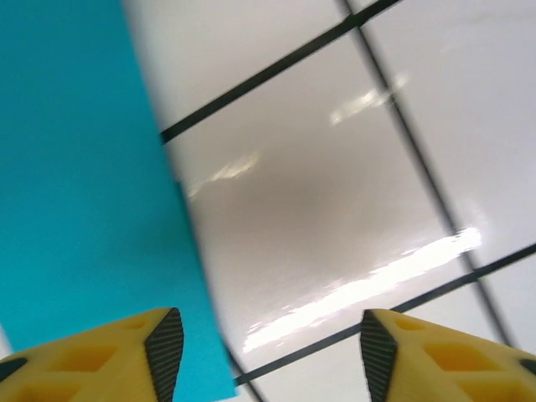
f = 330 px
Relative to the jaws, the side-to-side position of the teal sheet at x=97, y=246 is 6.8 centimeters to the left.
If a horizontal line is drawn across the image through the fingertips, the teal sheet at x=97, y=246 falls above it.
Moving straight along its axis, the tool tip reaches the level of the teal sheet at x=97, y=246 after 3.9 centimeters.
